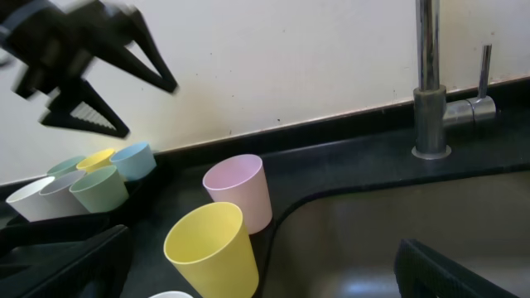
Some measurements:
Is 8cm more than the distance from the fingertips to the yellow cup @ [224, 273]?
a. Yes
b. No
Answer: b
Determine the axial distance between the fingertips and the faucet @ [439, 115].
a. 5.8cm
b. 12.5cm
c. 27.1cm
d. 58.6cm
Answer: c
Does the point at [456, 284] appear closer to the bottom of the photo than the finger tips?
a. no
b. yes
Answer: b
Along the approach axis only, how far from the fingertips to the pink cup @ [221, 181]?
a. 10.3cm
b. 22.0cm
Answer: b
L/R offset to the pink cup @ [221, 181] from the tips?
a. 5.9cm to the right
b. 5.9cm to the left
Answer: b
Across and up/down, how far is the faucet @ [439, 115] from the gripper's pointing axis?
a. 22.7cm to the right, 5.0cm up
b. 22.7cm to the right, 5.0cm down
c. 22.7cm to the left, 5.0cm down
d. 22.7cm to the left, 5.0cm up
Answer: b
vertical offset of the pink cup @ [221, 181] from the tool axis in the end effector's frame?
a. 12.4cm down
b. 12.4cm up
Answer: a
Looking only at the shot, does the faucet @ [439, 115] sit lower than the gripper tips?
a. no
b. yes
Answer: a
